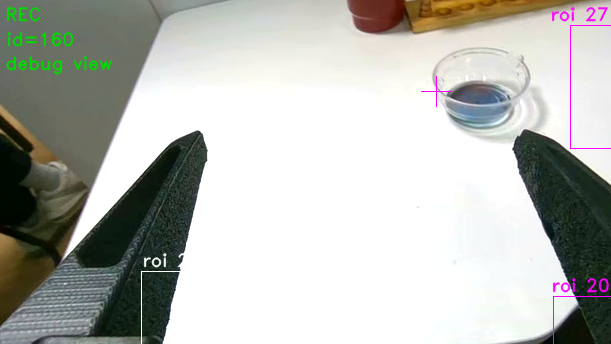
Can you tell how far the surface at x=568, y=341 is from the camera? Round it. 0.25 m
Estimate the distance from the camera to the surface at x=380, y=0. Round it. 0.48 m
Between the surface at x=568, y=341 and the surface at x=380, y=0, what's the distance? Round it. 0.40 m
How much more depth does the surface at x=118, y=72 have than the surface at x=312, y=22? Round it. 0.25 m
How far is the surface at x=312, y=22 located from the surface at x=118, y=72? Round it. 0.46 m
